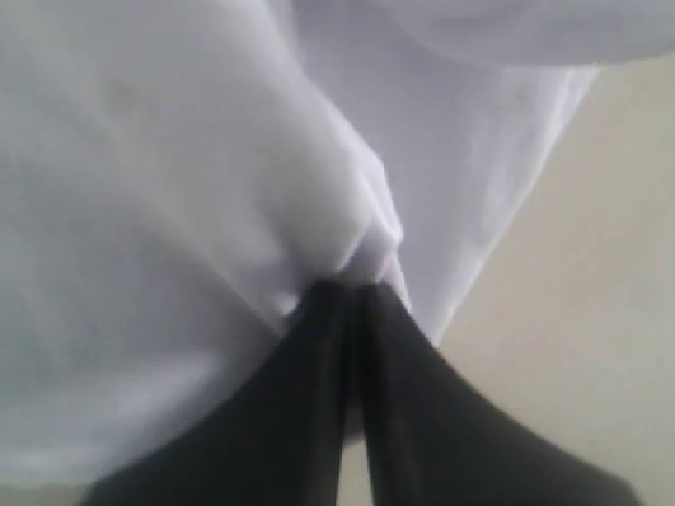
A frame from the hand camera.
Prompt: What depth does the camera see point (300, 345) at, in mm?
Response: 99 mm or so.

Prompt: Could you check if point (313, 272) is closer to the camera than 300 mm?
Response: yes

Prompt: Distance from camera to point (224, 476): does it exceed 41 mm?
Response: yes

